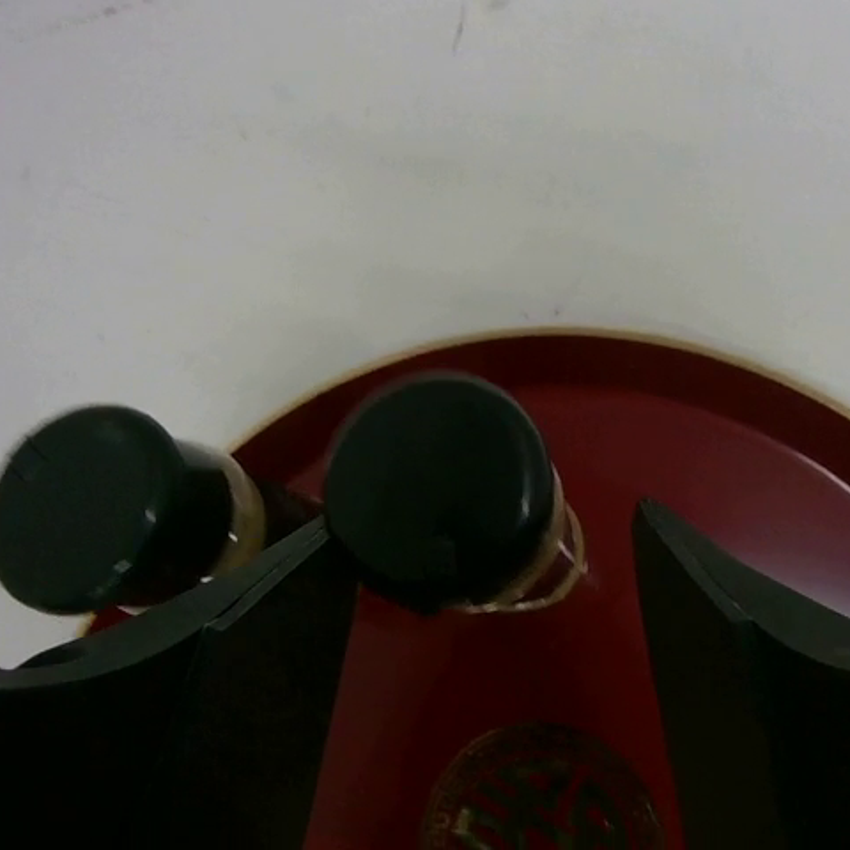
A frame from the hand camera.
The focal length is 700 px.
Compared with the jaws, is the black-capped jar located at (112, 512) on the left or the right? left
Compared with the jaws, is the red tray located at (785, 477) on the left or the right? right
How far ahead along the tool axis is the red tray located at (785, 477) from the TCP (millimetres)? 44
